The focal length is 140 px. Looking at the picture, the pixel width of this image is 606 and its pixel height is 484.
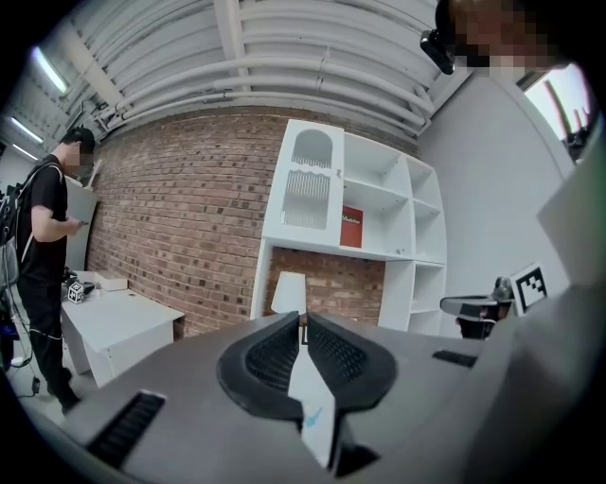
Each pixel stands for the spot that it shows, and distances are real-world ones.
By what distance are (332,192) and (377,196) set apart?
0.300m

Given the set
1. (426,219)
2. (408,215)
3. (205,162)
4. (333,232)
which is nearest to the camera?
(333,232)

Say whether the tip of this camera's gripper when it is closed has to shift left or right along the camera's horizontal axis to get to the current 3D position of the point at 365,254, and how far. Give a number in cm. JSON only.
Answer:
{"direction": "right", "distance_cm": 29.7}

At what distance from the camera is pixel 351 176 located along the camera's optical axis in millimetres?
897

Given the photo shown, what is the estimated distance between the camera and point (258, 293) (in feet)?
1.783

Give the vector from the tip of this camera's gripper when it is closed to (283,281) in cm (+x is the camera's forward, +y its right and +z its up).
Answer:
(50.2, -8.7, -12.0)

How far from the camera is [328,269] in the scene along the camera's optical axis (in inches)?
33.89

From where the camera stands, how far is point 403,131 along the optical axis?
1.182m

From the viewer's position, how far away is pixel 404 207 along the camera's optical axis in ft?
2.220

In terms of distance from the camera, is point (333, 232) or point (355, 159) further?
point (355, 159)

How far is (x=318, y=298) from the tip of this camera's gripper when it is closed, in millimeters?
783

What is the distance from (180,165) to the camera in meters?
0.884

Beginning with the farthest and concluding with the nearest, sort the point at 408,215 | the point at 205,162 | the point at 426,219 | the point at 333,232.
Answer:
the point at 205,162 > the point at 426,219 > the point at 408,215 > the point at 333,232

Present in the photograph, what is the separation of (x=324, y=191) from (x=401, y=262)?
1.836ft

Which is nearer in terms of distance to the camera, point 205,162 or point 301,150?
point 301,150

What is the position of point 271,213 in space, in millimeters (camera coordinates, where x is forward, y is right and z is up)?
(542, -118, 112)

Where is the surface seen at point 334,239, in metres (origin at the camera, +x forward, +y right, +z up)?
(0.546, 0.128, 0.009)

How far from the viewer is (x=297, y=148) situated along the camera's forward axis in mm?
607

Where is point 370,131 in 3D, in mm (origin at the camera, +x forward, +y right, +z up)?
(1110, 671, 1075)

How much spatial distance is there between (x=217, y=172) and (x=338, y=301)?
4.008 ft

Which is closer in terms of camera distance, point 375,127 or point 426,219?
point 426,219

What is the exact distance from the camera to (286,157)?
589 millimetres

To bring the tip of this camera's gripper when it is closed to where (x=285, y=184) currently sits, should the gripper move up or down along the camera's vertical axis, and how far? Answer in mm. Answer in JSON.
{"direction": "up", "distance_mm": 291}

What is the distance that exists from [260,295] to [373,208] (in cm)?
82.0

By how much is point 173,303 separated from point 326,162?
4.176 ft

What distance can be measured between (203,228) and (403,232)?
3.963 feet

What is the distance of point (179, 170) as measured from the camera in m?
0.878
